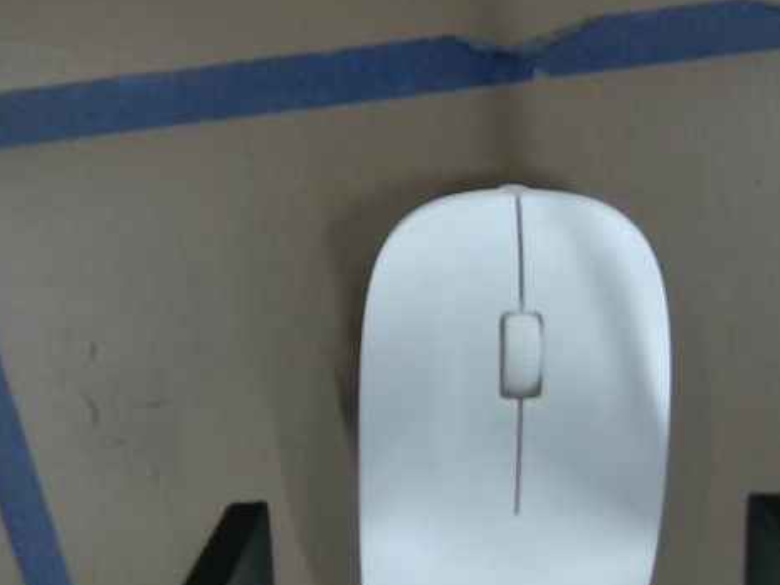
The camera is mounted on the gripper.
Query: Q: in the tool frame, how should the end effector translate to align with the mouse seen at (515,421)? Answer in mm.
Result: right: 1, up: 24
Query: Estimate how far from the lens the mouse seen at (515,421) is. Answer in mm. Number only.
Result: 145
